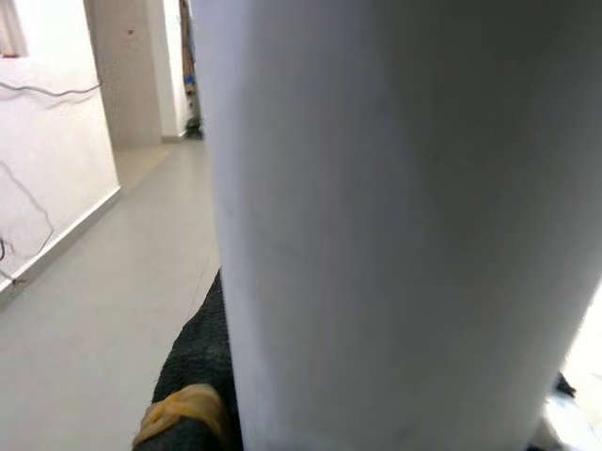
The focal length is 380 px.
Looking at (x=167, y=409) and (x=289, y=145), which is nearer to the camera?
(x=289, y=145)

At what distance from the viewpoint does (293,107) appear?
0.04 meters

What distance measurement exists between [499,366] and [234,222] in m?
0.04

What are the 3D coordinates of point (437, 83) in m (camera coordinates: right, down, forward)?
(0.014, -0.014, 0.040)

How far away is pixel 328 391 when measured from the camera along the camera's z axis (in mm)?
56

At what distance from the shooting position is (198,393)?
6.8 cm

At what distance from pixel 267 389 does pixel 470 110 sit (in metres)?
0.05

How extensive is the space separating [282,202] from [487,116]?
2.5 cm

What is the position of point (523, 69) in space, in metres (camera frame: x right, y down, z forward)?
(0.023, -0.016, 0.039)

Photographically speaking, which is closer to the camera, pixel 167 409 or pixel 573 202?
pixel 573 202

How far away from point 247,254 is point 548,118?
0.04m

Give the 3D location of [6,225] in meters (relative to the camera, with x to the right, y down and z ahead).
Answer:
(-1.058, 0.016, 1.340)

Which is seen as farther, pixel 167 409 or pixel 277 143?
pixel 167 409

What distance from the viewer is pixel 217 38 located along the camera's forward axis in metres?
0.04

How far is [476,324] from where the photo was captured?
0.164 feet

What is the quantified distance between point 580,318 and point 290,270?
43 mm

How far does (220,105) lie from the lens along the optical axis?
1.90 inches

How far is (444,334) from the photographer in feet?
0.17

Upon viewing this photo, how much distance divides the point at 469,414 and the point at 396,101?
47 mm

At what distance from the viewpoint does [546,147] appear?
42 mm

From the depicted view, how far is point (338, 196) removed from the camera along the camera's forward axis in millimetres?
46
